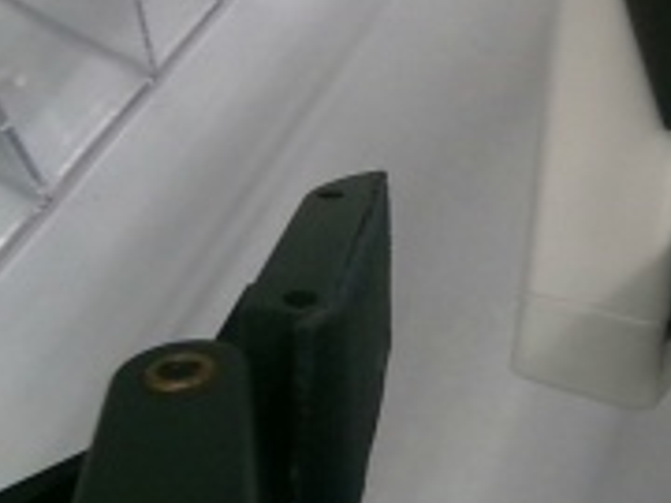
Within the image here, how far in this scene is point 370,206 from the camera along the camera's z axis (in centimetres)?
9.5

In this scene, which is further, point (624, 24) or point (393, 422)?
point (393, 422)

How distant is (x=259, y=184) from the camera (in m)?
0.207

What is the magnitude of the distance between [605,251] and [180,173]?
0.137 m

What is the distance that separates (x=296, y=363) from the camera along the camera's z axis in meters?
0.076

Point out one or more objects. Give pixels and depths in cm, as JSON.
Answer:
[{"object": "white tube", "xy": [624, 158], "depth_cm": 8.6}]

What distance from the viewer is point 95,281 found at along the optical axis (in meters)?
0.196

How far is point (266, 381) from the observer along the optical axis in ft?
0.253

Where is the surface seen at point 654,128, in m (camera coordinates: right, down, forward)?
(0.035, -0.013, 0.083)

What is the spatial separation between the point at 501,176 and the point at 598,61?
0.421ft

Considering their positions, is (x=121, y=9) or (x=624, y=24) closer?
(x=624, y=24)

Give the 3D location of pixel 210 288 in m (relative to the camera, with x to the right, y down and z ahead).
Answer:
(-0.028, 0.009, 0.196)

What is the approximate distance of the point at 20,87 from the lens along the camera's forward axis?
0.555 ft

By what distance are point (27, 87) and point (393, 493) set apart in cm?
11.3

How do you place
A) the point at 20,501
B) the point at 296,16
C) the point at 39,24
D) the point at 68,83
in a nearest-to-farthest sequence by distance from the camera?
the point at 20,501 → the point at 39,24 → the point at 68,83 → the point at 296,16

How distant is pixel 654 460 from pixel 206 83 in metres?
0.147

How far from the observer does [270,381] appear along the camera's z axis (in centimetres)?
7.7

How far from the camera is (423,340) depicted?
193 mm
